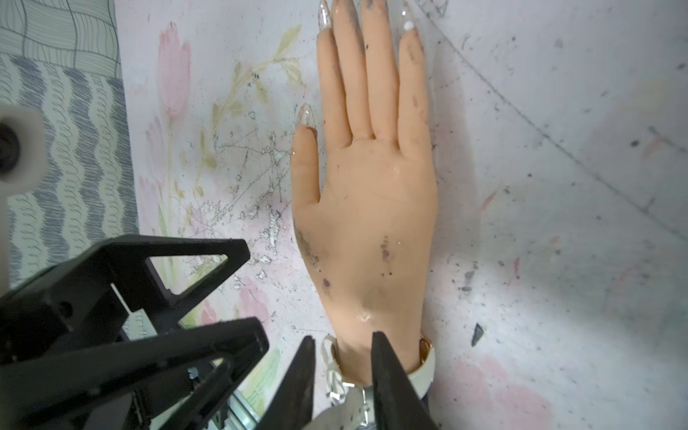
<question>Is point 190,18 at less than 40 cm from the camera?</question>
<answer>Yes.</answer>
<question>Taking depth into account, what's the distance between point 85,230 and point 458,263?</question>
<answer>Approximately 67.7 cm.</answer>
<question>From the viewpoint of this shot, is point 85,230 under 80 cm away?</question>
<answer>Yes.</answer>
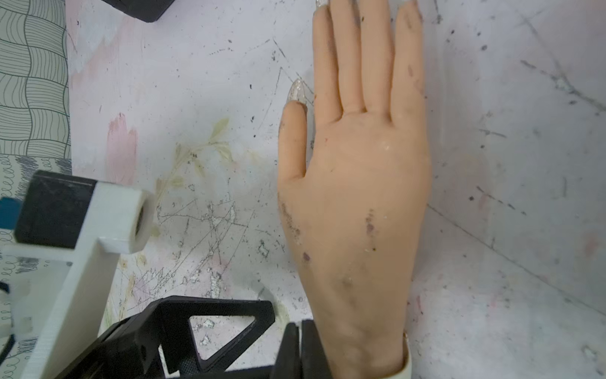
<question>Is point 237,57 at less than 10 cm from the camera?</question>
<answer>No.</answer>
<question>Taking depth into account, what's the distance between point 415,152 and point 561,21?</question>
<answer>Approximately 7.5 cm.</answer>
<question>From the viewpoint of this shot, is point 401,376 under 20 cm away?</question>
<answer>Yes.</answer>
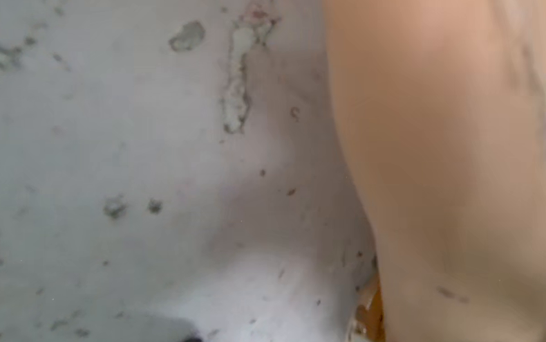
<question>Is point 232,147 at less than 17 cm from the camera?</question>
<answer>Yes.</answer>
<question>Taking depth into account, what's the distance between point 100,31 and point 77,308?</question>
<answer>Approximately 4.3 cm.</answer>
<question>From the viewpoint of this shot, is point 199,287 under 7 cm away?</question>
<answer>No.</answer>
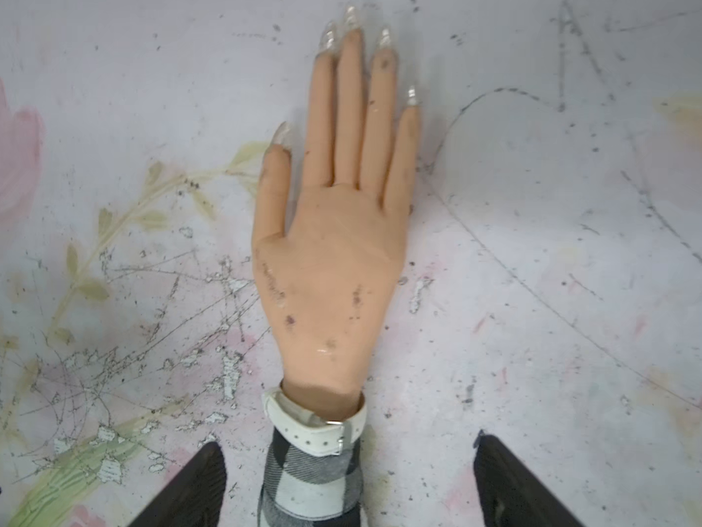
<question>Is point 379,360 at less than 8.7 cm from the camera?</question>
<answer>No.</answer>
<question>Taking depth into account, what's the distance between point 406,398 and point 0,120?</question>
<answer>Approximately 36.3 cm.</answer>
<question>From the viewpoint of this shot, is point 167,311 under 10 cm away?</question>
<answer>No.</answer>
